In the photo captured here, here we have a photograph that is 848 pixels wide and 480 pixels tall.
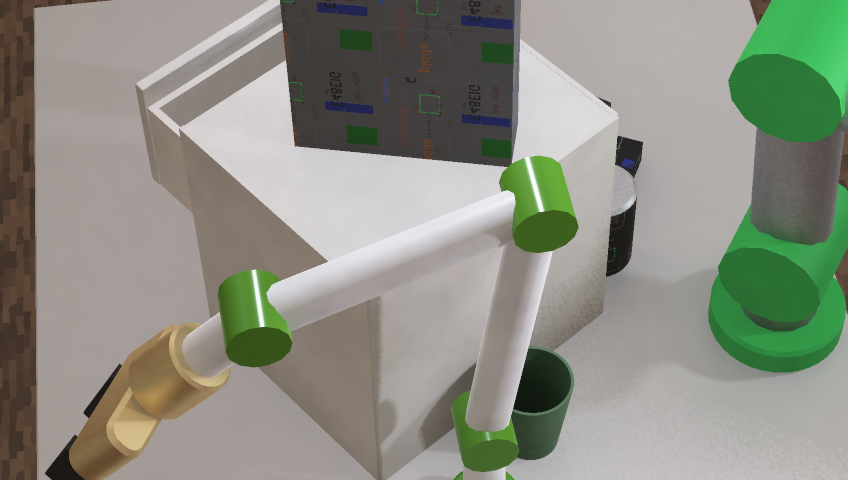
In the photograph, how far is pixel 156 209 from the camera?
2.280 meters

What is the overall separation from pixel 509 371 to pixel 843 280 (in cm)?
136.5

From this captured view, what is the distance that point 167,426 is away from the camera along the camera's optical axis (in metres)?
2.102

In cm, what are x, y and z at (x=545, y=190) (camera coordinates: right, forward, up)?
(9.7, 164.9, 3.9)

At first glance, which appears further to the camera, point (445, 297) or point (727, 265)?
point (727, 265)

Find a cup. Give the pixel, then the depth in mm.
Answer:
[541, 395], 2077 mm

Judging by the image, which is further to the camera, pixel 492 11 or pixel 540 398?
pixel 540 398

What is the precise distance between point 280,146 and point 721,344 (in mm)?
528

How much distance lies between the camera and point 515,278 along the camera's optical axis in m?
1.718

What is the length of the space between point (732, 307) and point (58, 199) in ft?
2.448

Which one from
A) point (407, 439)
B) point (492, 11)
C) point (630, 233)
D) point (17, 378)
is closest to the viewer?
point (492, 11)

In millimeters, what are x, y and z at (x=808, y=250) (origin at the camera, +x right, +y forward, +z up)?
(372, 2009, -10)

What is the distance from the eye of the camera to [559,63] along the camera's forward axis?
2407 millimetres

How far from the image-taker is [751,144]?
2.323 m

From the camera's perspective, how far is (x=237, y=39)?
204.2cm

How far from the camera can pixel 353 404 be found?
1.990m

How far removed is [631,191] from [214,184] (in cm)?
45.2

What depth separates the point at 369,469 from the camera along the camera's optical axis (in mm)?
2056
